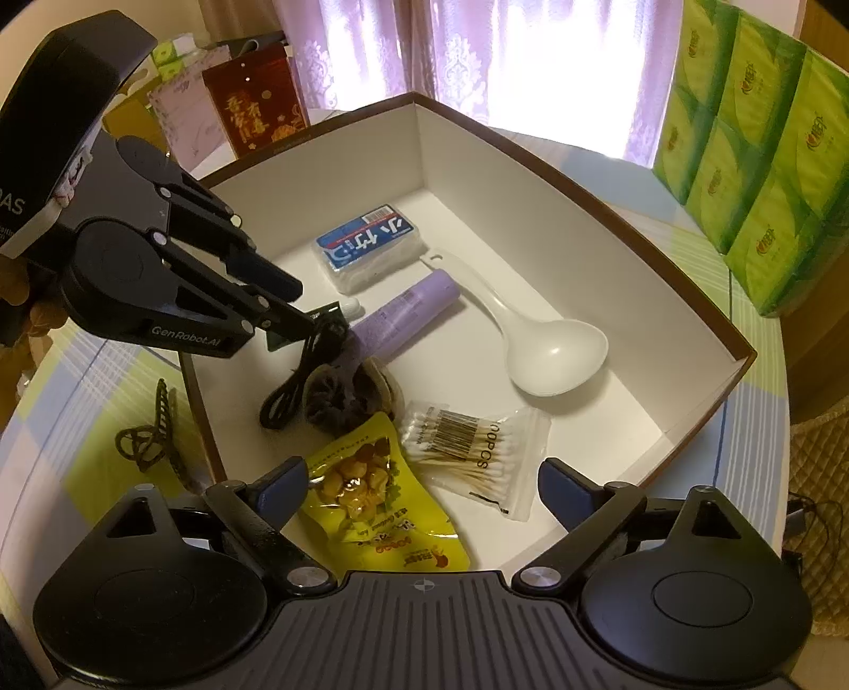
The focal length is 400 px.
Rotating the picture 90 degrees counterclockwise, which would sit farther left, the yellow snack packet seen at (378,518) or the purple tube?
The purple tube.
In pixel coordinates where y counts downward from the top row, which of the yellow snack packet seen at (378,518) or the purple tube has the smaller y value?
The purple tube.
